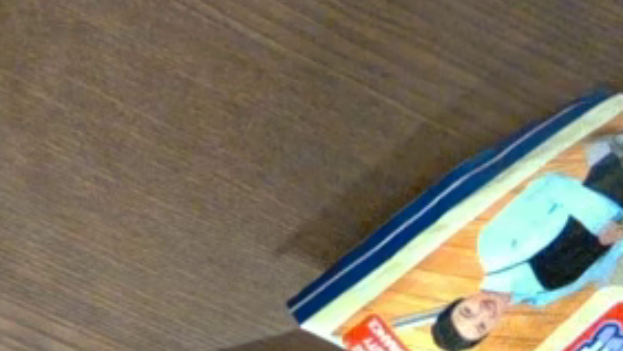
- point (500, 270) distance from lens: 26.9 centimetres
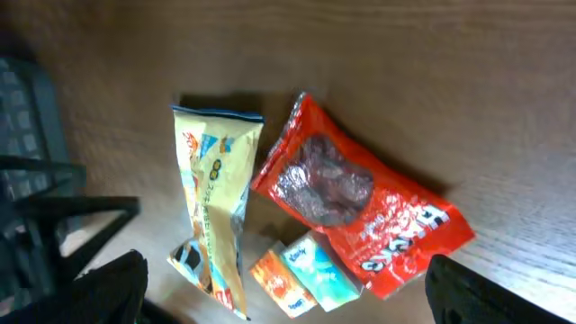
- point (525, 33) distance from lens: 17.9 centimetres
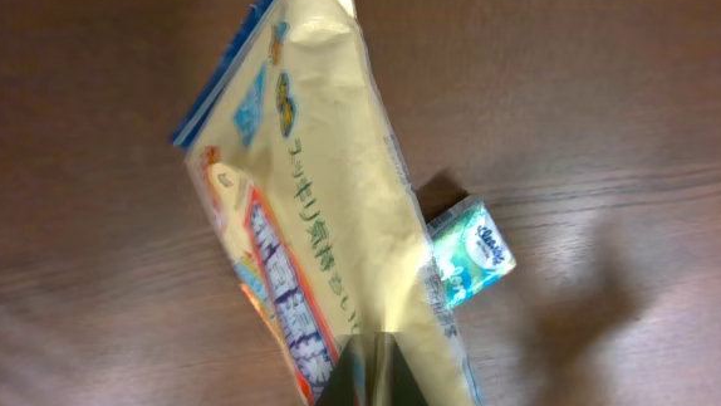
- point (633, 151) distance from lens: 27.7 centimetres
